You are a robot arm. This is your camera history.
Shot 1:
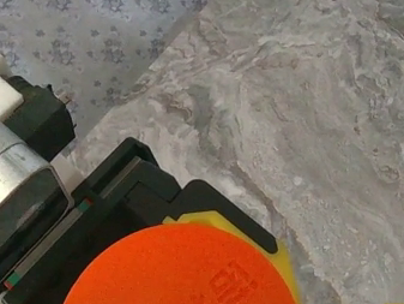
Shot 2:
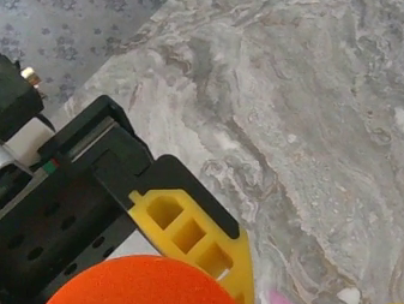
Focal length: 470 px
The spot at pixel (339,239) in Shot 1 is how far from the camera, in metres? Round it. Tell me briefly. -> Close to 0.45 m.
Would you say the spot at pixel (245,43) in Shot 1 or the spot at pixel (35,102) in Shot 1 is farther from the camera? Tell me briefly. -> The spot at pixel (245,43) in Shot 1.
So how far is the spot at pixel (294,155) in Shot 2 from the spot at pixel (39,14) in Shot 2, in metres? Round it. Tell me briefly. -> Just about 0.47 m.
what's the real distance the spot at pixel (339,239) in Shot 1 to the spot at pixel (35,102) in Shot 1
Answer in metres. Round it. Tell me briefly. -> About 0.38 m apart.
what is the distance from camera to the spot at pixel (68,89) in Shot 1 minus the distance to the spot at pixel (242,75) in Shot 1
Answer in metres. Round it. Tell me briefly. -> Around 0.14 m deeper.
